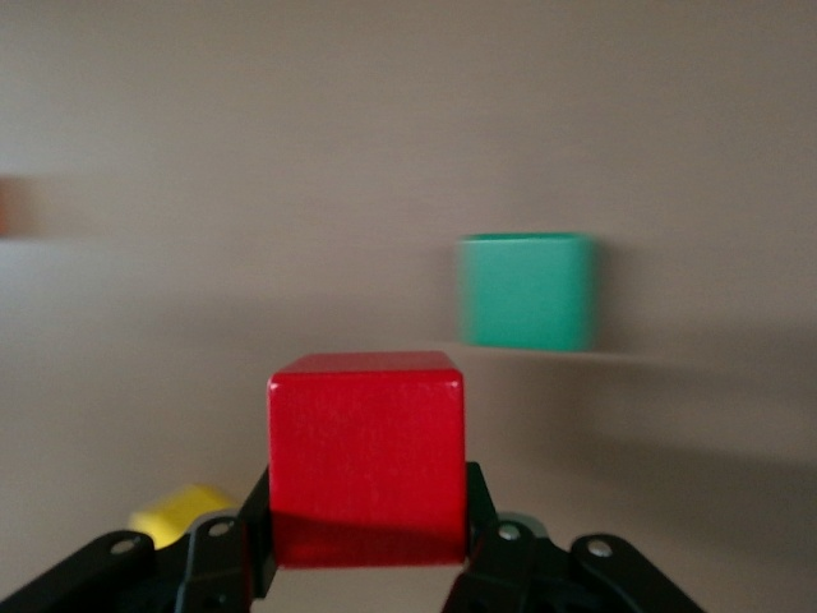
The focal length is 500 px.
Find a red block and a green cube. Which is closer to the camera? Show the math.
Red block: at (367, 457), depth ≈ 12.8 cm
Green cube: at (526, 289), depth ≈ 20.9 cm
Depths: 12.8 < 20.9
Answer: red block
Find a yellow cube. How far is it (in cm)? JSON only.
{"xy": [180, 512], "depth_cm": 33.4}
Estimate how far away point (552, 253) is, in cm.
20.3
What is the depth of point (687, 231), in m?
0.227
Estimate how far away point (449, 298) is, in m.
0.277
